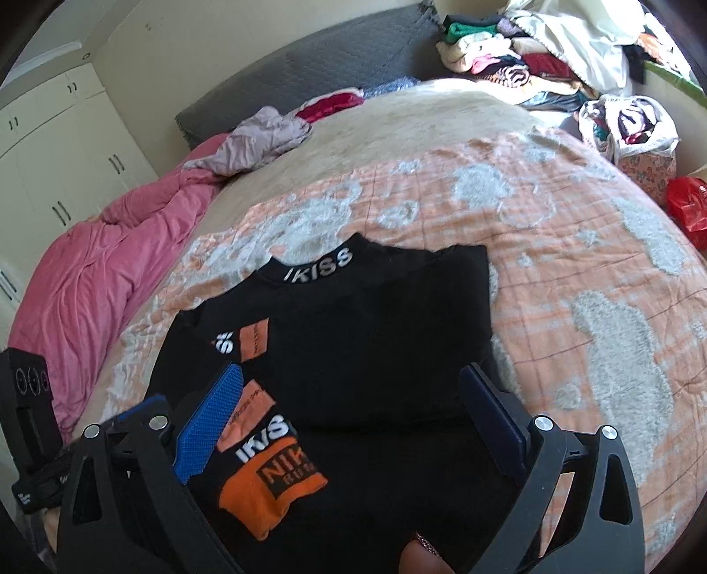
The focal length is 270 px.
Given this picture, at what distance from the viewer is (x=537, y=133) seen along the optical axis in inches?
15.89

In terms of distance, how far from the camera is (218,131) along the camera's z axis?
67.99 inches

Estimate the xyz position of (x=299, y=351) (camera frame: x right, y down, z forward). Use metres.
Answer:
(-0.051, 0.062, 0.251)

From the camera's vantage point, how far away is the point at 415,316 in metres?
0.233

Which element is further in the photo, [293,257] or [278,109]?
[278,109]

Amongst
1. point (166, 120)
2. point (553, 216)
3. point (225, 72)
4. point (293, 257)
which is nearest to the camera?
point (553, 216)

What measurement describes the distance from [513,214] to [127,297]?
0.873 m

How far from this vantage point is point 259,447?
7.32 inches

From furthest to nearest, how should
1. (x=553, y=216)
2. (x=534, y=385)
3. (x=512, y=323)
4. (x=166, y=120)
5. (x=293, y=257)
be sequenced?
(x=166, y=120) > (x=293, y=257) > (x=553, y=216) > (x=512, y=323) > (x=534, y=385)

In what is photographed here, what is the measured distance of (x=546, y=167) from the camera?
1.060 feet

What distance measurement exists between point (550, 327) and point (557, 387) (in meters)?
0.055

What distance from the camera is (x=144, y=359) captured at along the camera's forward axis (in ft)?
1.236

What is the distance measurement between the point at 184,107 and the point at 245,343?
2569 millimetres

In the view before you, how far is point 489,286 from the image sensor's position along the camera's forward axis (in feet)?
0.728

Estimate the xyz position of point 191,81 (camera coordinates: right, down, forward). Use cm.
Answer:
(-137.9, -177.3, 151.5)

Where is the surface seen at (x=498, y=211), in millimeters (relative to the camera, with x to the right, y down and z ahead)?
(180, -94, 296)

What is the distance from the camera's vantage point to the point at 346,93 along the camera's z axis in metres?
1.294

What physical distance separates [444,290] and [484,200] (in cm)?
17.5

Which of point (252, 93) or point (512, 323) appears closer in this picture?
point (512, 323)

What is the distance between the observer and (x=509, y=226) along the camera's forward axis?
0.899 ft

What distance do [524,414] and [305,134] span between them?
122.7 centimetres

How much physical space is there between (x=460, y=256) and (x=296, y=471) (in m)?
0.237

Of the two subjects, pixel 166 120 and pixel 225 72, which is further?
pixel 166 120
